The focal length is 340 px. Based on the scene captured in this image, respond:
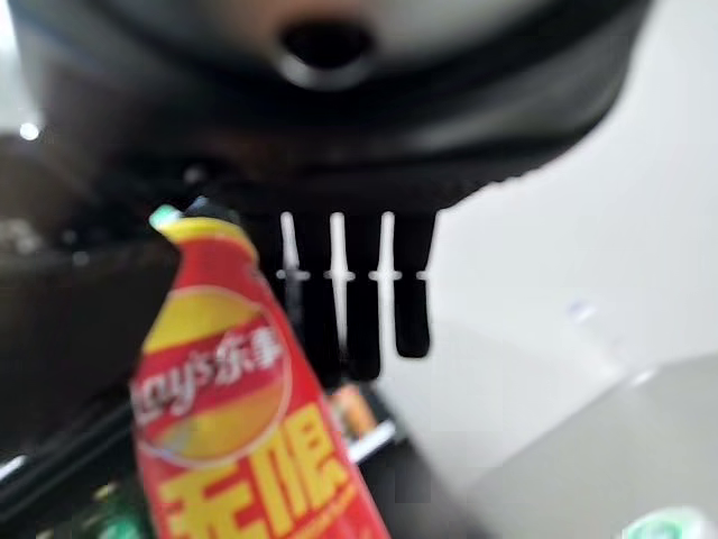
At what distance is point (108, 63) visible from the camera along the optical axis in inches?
1.73

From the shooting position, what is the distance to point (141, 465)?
0.082 meters

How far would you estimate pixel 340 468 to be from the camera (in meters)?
0.092

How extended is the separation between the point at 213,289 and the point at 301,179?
42mm

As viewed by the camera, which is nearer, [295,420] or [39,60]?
[39,60]

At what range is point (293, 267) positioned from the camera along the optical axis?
0.397 feet

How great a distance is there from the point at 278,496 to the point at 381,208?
0.073m

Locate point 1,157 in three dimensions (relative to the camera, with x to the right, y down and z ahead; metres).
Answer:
(-0.051, -0.018, 0.048)

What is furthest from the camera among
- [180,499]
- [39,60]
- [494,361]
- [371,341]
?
[494,361]

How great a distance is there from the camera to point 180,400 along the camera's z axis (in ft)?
0.261

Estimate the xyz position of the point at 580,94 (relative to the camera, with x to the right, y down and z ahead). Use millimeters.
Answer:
(34, -28, 51)

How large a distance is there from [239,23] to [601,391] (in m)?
0.927

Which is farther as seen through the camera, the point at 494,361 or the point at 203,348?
the point at 494,361

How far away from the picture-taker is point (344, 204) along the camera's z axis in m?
0.079

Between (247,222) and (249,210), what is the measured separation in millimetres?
24

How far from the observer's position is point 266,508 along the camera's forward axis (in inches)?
3.14

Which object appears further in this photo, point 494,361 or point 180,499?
point 494,361

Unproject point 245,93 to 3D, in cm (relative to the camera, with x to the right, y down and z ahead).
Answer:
(-1.6, -2.6, 4.7)

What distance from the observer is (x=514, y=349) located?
822 millimetres

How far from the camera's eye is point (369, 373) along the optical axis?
11.7 cm

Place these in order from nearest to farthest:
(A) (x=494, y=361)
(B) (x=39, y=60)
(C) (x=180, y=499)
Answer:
(B) (x=39, y=60), (C) (x=180, y=499), (A) (x=494, y=361)

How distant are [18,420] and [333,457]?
0.218ft

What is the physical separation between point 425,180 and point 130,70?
48 mm
